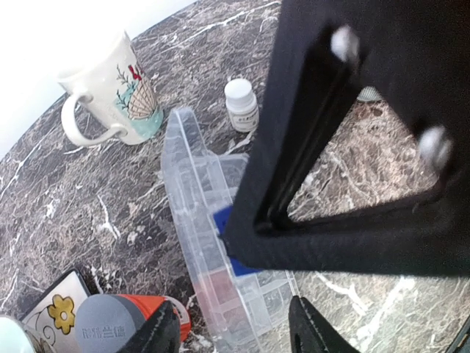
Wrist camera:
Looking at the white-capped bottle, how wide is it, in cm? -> 3.2 cm
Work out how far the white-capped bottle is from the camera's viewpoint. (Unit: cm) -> 24.4 cm
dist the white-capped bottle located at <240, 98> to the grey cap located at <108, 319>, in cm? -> 22.1 cm
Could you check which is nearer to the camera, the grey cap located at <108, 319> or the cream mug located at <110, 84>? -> the grey cap
